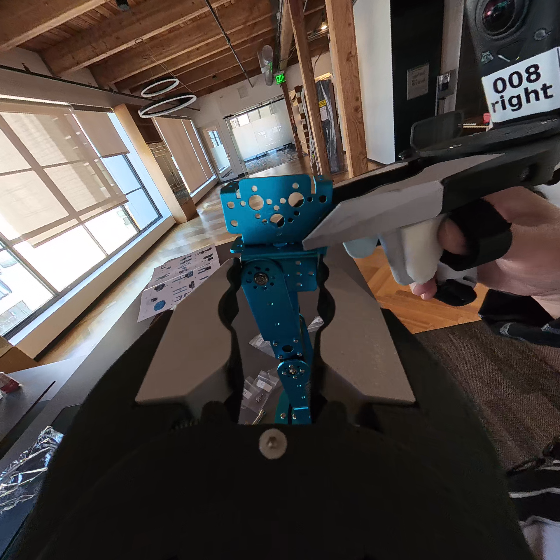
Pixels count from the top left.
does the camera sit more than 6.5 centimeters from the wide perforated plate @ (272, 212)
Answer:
yes
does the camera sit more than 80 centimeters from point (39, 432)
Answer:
no
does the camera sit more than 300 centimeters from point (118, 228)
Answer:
yes
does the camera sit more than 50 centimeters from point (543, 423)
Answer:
yes
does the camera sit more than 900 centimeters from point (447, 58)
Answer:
no
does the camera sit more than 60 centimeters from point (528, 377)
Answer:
yes
